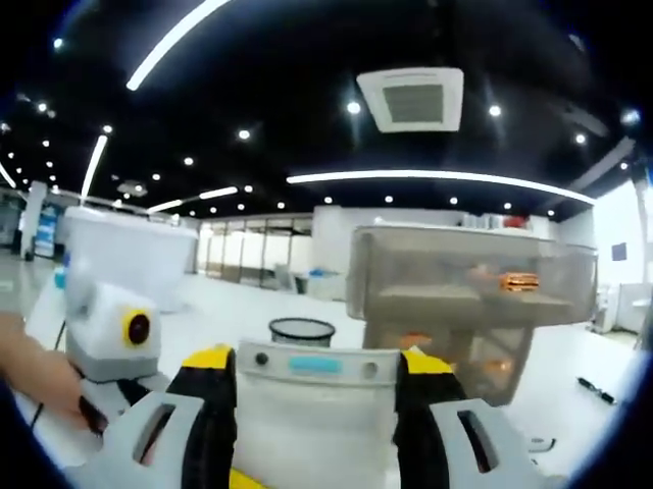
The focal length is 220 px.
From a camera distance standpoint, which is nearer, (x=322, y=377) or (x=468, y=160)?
(x=322, y=377)

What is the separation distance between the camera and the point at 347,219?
17.563ft

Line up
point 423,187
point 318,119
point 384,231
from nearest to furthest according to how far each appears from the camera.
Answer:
point 384,231 < point 318,119 < point 423,187

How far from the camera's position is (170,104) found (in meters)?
1.79

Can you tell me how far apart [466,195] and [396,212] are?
71.31 inches

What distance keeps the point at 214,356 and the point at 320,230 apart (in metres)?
5.40

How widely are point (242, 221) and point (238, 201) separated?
2.946ft

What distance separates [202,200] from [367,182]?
13.962 feet

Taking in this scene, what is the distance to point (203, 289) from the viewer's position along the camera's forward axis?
3.256 feet

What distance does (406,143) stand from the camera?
2.59 metres

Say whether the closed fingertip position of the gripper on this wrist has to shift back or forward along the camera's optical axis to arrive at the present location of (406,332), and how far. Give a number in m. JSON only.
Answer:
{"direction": "forward", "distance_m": 0.079}

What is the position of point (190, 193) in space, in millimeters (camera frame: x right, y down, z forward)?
(-3344, -1532, 4724)

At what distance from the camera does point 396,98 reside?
5.092ft

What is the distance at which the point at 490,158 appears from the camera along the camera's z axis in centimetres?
234.6

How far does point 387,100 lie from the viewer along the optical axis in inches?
63.31

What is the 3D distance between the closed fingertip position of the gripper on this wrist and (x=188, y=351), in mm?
333

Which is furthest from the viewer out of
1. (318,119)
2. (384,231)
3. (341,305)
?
(318,119)

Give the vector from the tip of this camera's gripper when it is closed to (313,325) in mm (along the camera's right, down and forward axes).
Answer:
(-21, 54, 183)

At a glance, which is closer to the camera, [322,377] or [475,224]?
[322,377]

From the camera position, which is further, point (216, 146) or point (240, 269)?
point (240, 269)

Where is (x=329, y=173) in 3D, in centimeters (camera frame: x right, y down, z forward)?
(16.0, -140.5, 368.8)

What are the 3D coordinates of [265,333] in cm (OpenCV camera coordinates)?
(-13.3, 20.0, 49.4)

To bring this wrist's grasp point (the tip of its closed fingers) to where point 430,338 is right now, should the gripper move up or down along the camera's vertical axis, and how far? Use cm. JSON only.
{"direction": "down", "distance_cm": 3.7}

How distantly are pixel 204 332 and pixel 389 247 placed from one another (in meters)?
0.47

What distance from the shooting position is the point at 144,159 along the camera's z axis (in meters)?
2.98

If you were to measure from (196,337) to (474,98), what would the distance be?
2872 mm

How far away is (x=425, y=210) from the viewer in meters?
4.72
